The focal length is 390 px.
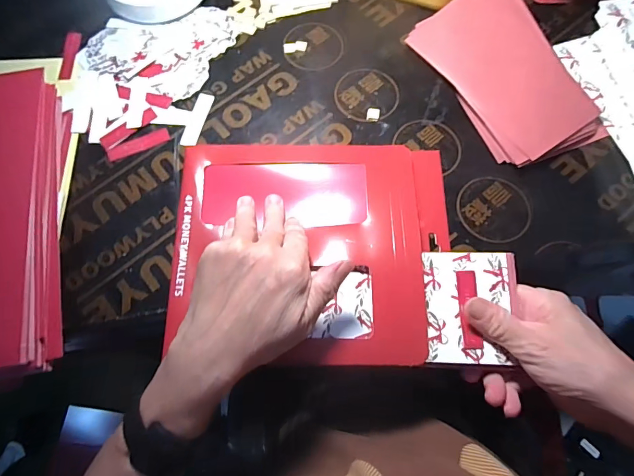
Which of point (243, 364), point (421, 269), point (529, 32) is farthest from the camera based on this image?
point (529, 32)

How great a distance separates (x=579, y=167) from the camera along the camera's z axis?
377 mm

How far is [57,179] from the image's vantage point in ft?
1.158

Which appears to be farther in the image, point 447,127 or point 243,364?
point 447,127

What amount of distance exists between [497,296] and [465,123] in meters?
0.174

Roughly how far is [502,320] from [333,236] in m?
0.143

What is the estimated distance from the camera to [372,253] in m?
0.329

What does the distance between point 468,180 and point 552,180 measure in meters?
0.075

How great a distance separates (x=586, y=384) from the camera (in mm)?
254

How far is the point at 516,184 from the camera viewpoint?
1.213 ft

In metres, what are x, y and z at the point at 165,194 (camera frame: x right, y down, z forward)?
(-0.141, -0.040, 0.361)

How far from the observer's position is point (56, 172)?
0.354m

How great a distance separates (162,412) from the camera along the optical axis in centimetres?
25.5

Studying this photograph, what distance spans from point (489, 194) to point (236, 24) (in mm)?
317

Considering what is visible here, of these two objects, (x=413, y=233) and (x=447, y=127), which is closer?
(x=413, y=233)

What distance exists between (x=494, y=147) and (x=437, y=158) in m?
0.052

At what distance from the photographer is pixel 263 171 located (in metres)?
0.364

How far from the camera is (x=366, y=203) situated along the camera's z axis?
1.147 ft

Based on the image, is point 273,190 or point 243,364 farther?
point 273,190

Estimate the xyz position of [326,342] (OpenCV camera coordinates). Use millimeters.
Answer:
(6, 82, 305)

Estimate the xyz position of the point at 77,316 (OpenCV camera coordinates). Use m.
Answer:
(-0.202, 0.066, 0.320)

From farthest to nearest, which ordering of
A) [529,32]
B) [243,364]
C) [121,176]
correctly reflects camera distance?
[529,32] > [121,176] > [243,364]

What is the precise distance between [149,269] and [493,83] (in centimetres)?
36.1
